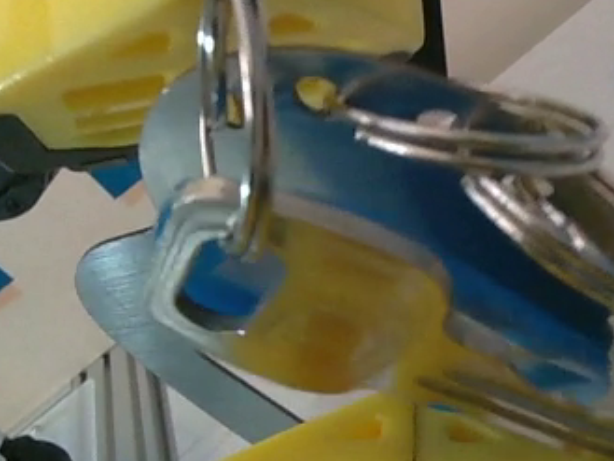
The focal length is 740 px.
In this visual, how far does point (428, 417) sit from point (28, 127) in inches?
2.06

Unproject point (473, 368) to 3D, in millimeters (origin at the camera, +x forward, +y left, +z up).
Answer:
(69, -16, -13)

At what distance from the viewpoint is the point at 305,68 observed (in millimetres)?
58

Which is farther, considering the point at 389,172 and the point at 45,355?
the point at 45,355

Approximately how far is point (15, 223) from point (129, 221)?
0.101 m

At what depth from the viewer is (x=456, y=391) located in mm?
71

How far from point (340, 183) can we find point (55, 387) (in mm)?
826

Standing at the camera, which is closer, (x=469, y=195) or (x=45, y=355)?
(x=469, y=195)

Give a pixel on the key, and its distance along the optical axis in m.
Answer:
(376, 185), 0.059 m

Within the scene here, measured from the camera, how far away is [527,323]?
6.4 centimetres

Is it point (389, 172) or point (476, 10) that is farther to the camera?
point (476, 10)

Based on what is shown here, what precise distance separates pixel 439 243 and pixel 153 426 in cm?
64.9

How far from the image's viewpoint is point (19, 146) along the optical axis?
8.4 centimetres

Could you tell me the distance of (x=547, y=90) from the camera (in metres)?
0.660

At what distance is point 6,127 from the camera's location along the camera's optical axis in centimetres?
7.7

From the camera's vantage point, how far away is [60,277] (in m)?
0.769

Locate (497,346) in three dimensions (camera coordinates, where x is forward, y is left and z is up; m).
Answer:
(0.067, -0.017, -0.011)

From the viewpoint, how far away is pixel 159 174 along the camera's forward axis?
63 millimetres
